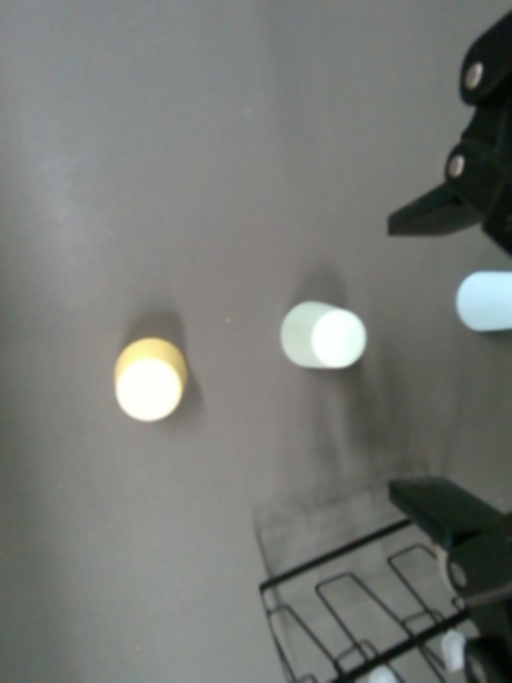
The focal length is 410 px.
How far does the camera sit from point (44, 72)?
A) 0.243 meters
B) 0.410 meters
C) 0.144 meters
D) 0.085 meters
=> B
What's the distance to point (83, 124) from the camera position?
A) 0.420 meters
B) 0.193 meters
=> A
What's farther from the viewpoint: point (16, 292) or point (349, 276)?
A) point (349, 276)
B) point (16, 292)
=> A
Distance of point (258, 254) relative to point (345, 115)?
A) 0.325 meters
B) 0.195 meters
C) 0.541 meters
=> B
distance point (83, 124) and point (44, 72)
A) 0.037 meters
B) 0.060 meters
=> B
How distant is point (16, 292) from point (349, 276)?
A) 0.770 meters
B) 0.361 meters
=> B
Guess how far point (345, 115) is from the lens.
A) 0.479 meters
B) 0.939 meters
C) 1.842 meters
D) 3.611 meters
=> A
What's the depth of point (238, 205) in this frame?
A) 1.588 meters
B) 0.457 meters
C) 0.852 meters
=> B
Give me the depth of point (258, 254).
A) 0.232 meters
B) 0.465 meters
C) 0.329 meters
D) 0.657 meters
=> B
